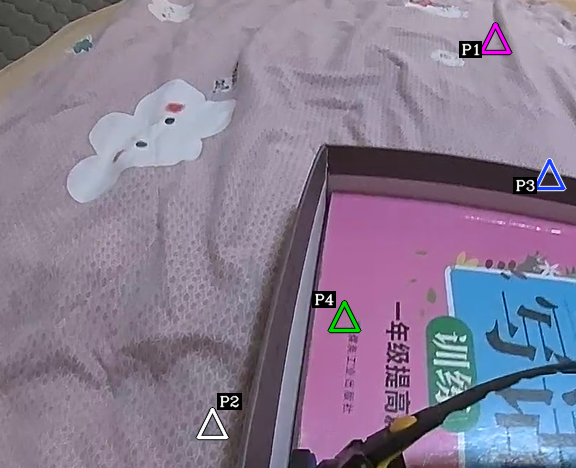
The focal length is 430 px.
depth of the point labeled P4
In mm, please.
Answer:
174 mm.
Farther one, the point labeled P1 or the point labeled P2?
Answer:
The point labeled P1.
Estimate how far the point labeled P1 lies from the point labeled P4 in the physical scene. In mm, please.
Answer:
462 mm.
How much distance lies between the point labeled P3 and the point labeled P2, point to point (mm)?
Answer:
206 mm.
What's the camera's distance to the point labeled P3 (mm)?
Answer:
203 mm.
